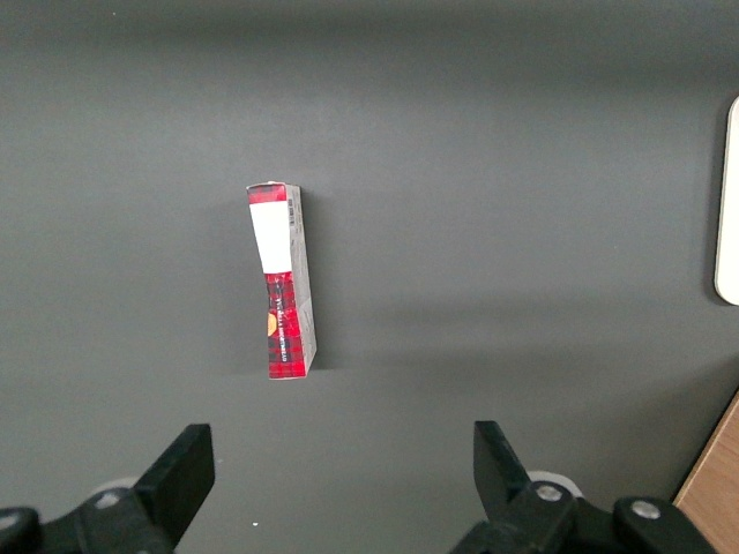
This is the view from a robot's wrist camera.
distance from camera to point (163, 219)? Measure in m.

0.518 m.

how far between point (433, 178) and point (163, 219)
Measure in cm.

31.5 cm.

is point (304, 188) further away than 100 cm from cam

No.

